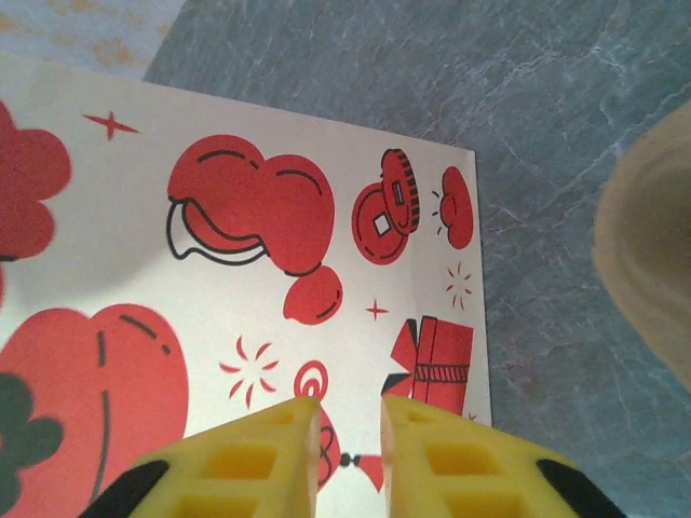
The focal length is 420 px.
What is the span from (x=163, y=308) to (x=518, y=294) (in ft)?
0.553

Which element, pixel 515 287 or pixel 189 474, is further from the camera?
pixel 515 287

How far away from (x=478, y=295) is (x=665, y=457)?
0.102 m

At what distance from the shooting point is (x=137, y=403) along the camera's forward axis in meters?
0.114

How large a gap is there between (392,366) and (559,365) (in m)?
0.086

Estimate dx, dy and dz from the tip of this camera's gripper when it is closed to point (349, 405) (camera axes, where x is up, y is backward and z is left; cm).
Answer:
(-2.3, -7.1, 0.1)

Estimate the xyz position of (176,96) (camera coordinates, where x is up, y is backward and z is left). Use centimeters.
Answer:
(4.6, -12.3, 5.1)

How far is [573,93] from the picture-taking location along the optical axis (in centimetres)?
19.0

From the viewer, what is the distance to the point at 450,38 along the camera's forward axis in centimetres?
23.3

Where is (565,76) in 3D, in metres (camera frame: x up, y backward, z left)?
(0.082, -0.192, -0.099)

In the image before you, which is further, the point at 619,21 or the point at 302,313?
the point at 619,21

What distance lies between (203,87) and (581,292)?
0.411 m

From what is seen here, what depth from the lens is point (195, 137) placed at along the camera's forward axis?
0.126 meters

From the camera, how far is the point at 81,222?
4.16 inches

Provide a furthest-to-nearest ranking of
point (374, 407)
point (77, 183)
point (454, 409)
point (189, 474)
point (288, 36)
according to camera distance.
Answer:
point (288, 36)
point (454, 409)
point (374, 407)
point (77, 183)
point (189, 474)

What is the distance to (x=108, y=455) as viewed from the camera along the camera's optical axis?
109mm

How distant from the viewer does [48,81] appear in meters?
0.102

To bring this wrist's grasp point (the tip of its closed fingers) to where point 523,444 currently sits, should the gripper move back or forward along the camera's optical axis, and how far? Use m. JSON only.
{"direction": "back", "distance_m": 0.025}

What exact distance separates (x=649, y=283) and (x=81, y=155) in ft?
0.546

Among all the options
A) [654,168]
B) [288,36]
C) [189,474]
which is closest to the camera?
[189,474]

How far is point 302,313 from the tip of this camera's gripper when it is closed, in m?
0.062

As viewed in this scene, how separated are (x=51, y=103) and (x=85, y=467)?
9.1cm

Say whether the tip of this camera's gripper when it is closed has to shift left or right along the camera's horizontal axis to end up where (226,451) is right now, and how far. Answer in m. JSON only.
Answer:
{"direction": "left", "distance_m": 0.021}

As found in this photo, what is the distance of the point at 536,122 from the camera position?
203 mm

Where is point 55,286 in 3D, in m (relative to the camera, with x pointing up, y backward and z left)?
(-0.008, -0.102, 0.072)

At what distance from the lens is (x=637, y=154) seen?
0.430 ft

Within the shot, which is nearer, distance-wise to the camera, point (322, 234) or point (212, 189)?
point (212, 189)
